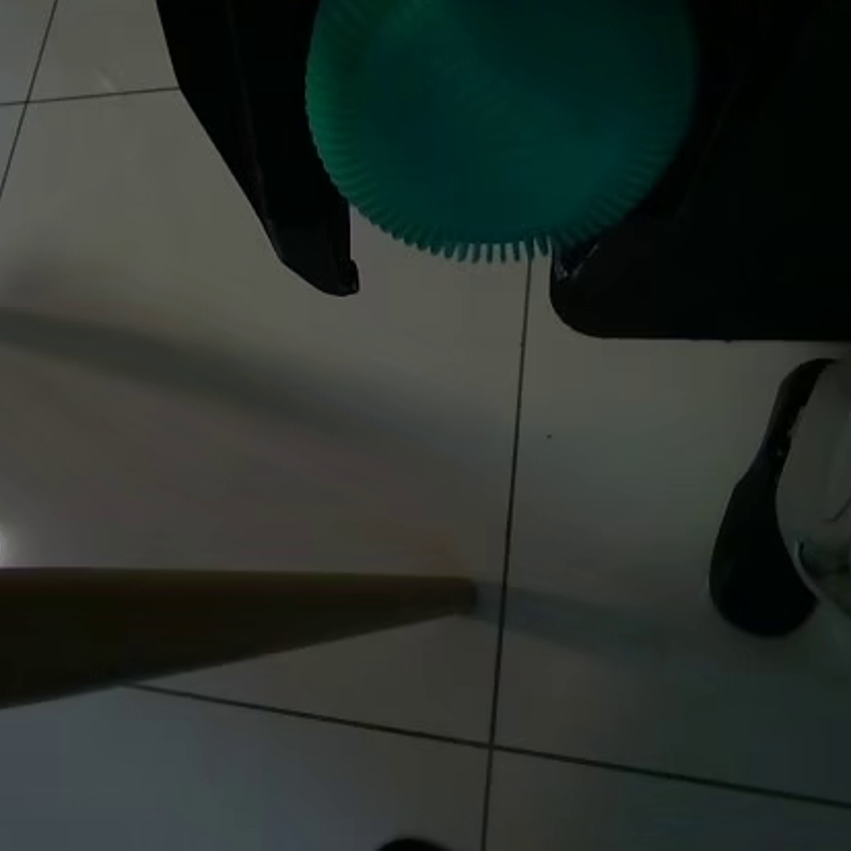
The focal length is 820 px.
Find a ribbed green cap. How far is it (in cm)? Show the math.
Pixel: (501, 48)
Endpoints: (308, 61), (695, 61)
Span in the image = 695 - 308 = 387 px
Actual span ≈ 3.3 cm
Distance = focal length × actual span / span in the image = 820 × 3.3 / 387 = 7.0 cm
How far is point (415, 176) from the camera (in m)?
0.073
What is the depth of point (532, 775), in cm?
56.8
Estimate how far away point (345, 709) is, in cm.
61.8
